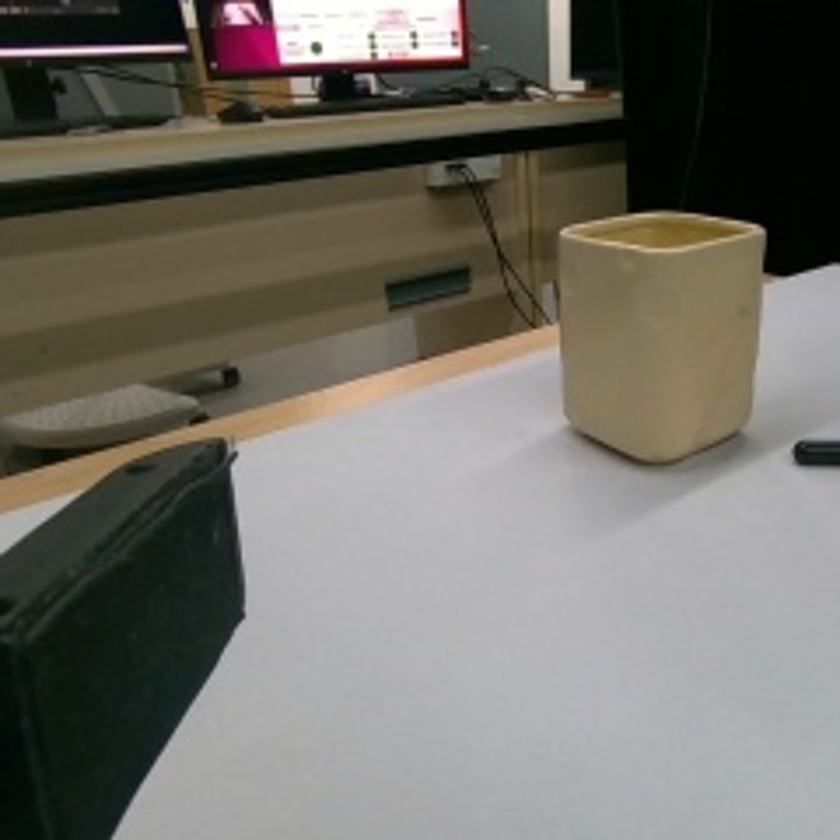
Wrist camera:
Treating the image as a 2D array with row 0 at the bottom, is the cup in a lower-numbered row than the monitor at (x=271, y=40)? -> yes
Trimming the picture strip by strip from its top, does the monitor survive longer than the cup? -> no
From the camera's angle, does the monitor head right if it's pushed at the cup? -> yes
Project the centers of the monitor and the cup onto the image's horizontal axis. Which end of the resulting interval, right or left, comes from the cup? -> right
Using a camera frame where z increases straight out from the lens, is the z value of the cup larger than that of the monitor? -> no
